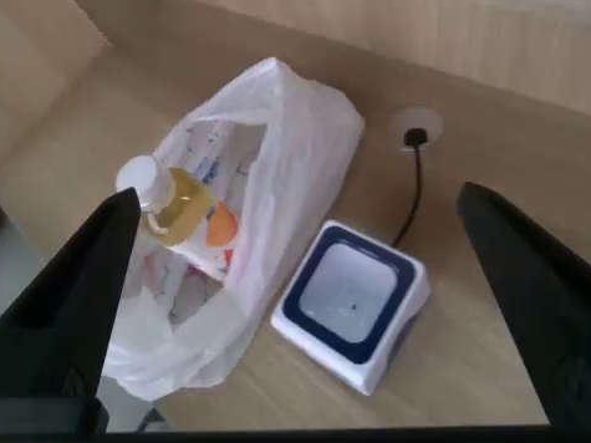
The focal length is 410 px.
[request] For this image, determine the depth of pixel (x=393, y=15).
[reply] Roughly 42.7 centimetres.
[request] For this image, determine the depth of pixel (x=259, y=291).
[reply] Roughly 39.1 centimetres.
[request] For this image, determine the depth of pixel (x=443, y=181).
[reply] Roughly 41.7 centimetres.
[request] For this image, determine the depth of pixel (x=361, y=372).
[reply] Roughly 31.8 centimetres.
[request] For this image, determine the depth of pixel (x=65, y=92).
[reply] Roughly 68.4 centimetres.
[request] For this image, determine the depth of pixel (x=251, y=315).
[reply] Roughly 39.7 centimetres.
